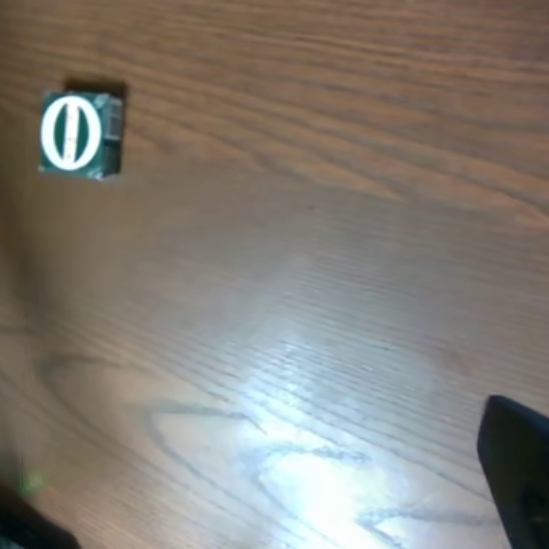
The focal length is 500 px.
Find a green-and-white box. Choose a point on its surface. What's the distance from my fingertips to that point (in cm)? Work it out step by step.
Where the fingertips would meet: pixel (210, 454), depth: about 9.5 cm
Green-and-white box: pixel (83, 119), depth: about 38.0 cm
Ahead = object depth - fingertip depth = 38.0 - 9.5 = 28.5 cm
Right of the fingertips: about -9.9 cm
Down from the fingertips: about -15.2 cm
Total distance = sqrt(ahead^2 + right^2 + down^2) = sqrt(28.5^2 + (-9.9)^2 + (-15.2)^2) = 33.8 cm
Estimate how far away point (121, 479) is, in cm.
44.4
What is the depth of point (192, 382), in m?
0.399
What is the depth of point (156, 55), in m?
0.375
